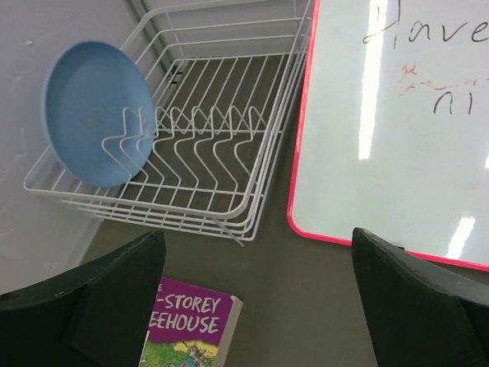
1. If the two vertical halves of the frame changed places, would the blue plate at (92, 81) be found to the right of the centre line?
Yes.
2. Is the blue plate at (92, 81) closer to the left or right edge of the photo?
Left.
